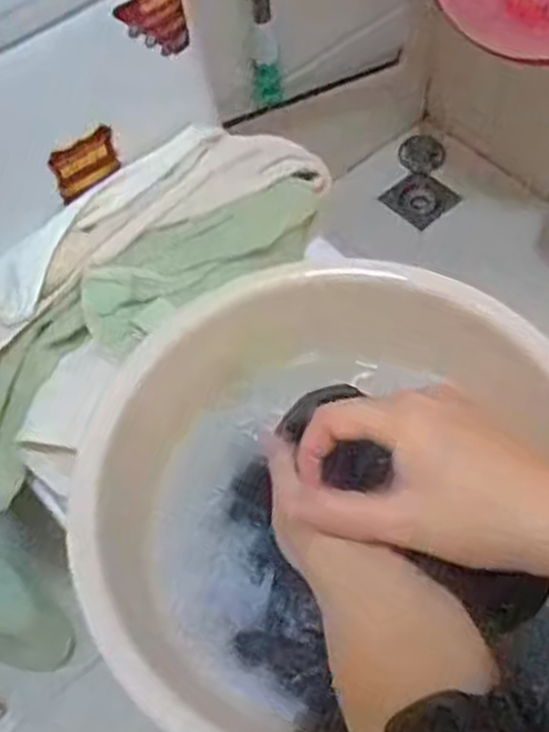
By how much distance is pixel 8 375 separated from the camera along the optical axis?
69.7cm

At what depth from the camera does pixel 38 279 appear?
0.693 meters

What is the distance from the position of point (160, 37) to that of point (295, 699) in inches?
20.56

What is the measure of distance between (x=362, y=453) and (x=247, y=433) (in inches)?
10.06

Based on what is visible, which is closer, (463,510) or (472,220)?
(463,510)

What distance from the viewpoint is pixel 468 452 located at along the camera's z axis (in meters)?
0.375

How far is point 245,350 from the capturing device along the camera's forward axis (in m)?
0.633

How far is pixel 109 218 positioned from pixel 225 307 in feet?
0.599

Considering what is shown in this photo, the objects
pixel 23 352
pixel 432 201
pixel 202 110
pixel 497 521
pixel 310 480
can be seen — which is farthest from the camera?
pixel 432 201

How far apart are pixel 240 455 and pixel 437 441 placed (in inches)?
10.70

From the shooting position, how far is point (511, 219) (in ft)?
5.119

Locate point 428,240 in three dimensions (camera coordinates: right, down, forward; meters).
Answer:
(0.297, -0.242, 1.603)

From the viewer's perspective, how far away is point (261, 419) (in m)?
0.643

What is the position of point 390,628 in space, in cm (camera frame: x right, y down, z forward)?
(5.2, 11.6, 37.3)

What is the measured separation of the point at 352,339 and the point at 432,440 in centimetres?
26.9

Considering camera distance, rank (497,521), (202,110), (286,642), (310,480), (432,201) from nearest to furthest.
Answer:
(497,521)
(310,480)
(286,642)
(202,110)
(432,201)

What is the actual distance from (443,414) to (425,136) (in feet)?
3.963

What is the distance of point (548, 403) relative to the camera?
632 millimetres

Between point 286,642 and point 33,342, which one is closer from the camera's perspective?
point 286,642

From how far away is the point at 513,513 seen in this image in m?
0.366

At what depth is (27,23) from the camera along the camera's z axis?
0.633m

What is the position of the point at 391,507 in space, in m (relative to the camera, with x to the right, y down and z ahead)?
(0.053, 0.064, 0.380)

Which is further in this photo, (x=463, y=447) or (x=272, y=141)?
(x=272, y=141)
